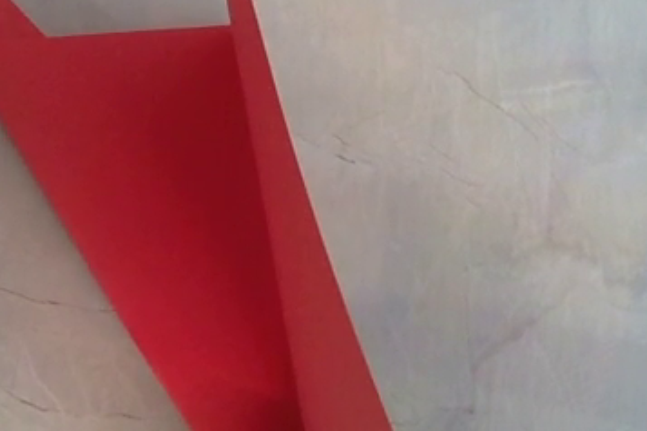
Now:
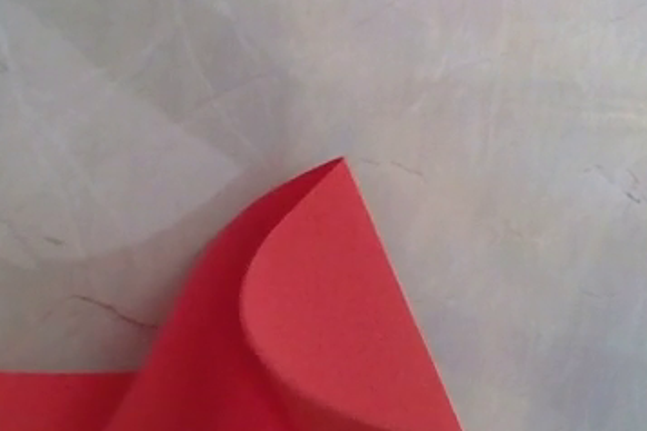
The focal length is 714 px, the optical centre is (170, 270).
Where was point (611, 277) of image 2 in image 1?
[339, 230]
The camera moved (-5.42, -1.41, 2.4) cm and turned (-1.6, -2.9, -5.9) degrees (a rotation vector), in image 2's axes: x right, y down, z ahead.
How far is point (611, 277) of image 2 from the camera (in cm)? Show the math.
Match in image 1: (339, 230)
Lens distortion: small
Corrected for the turn = (339, 230) rotated by (1.6, 2.9, 5.9) degrees = (382, 229)
Shift in x = 382 - 611 = -229 px
Pixels from centre = 382 - 170 = 212 px
Depth = (focal length * move right - pixels from centre * move ahead) / shift = (714 * (-5.42) - 212 * 2.4) / (-229) = (-3869.88 - 508.8) / (-229) = -4378.68 / (-229) = 19.1 cm
